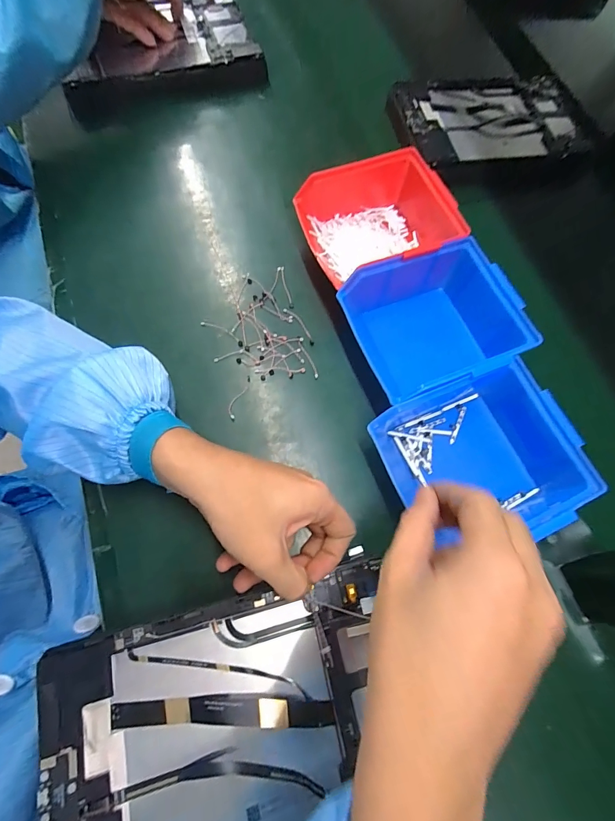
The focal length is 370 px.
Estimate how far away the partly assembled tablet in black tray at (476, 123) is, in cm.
46.7
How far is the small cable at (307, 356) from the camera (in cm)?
35.3
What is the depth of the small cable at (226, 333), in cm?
35.8
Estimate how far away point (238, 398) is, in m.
0.335
